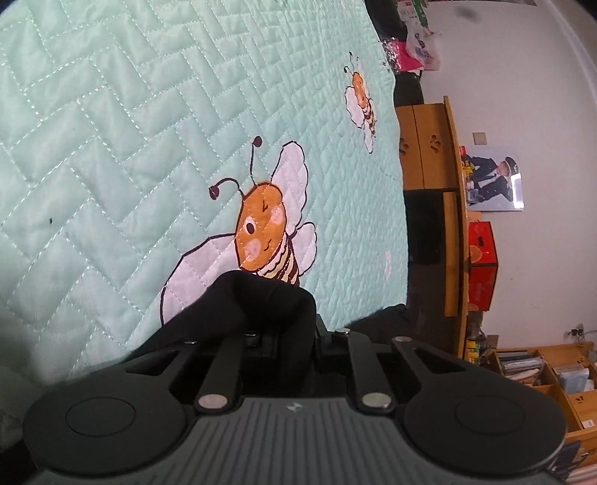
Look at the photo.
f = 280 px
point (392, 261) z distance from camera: 0.47m
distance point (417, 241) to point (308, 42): 1.26m
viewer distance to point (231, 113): 0.13m
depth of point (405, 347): 0.08m
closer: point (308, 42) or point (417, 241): Point (308, 42)
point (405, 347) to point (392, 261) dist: 0.41m
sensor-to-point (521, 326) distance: 1.25m
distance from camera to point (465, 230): 0.95m
